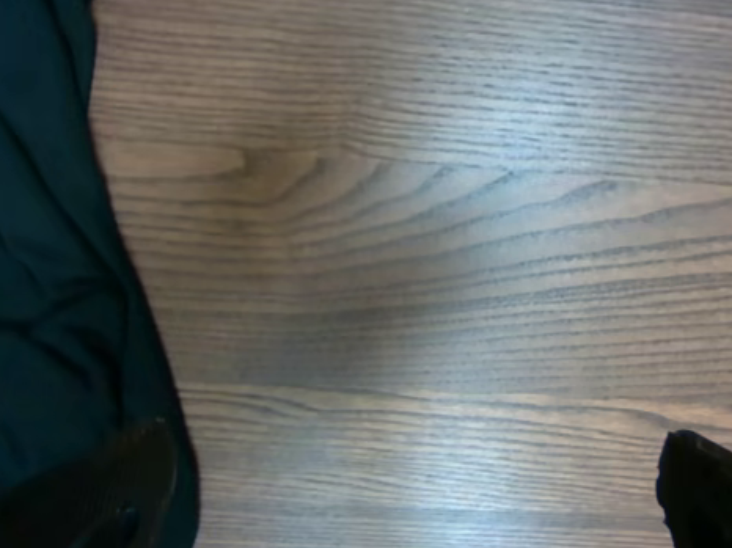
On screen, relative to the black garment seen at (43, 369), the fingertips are lower.
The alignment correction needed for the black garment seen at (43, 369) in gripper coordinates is 19cm left and 9cm down.
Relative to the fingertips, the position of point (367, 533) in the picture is lower.
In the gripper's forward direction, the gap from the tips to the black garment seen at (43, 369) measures 13cm.
